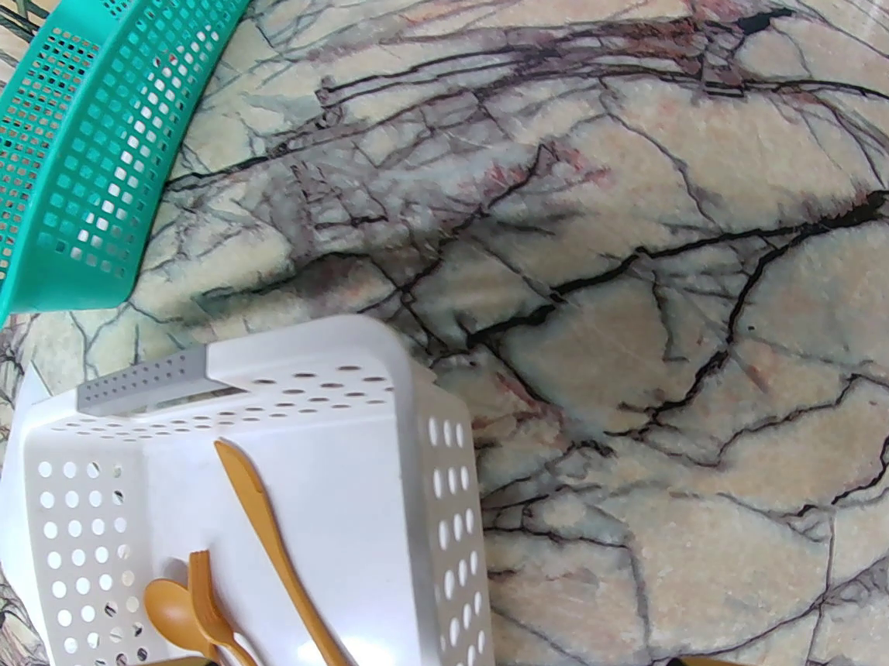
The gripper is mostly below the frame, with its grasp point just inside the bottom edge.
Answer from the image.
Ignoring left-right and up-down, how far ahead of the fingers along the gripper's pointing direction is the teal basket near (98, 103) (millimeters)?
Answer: 199 mm
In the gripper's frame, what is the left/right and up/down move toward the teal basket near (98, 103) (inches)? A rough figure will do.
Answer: 8 in left, 6 in up
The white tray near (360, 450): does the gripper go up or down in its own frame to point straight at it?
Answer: down
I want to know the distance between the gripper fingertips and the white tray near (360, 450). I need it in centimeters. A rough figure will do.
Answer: 13 cm
